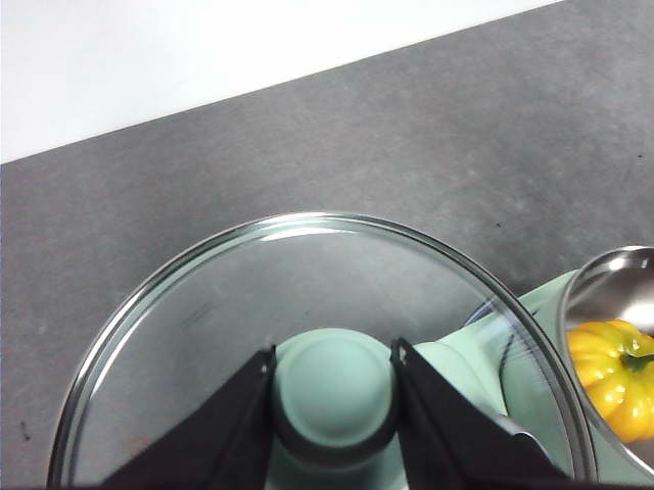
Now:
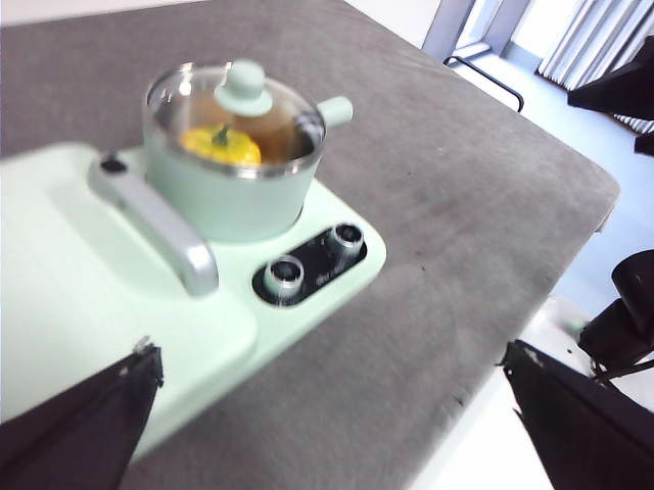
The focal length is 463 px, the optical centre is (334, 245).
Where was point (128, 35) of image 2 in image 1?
[433, 88]
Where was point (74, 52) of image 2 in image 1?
[379, 121]
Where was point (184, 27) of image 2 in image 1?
[493, 68]
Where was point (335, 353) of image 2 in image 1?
out of view
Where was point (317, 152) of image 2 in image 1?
out of view
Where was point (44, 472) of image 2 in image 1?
on the gripper
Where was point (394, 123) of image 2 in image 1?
out of view
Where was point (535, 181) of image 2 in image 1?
out of view
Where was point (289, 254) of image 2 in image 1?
out of view
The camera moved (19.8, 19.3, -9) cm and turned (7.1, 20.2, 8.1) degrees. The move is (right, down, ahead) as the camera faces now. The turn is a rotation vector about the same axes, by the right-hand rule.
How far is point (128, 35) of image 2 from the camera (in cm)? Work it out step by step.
Same point in image 1: (433, 88)
Lens distortion: small
With the camera's turn undone = (433, 88) rotated by (-7.1, -20.2, -8.1) degrees = (249, 150)
Shift in x = 249 - 128 = 121 px
Pixels from centre = 249 - 334 = -85 px
Depth = (focal length · move right - pixels from centre · move ahead) / shift = (463 · 19.8 - (-85) · (-9)) / 121 = (9167.4 - 765) / 121 = 8402.4 / 121 = 69.4 cm
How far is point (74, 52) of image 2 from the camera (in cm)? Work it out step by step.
Same point in image 1: (379, 121)
Lens distortion: small
With the camera's turn undone = (379, 121) rotated by (-7.1, -20.2, -8.1) degrees = (200, 185)
Shift in y = 185 - 52 = 133 px
Pixels from centre = 185 - 245 = -60 px
Depth = (focal length · move down - pixels from centre · move ahead) / shift = (463 · 19.3 - (-60) · (-9)) / 133 = (8935.9 - 540) / 133 = 8395.9 / 133 = 63.1 cm
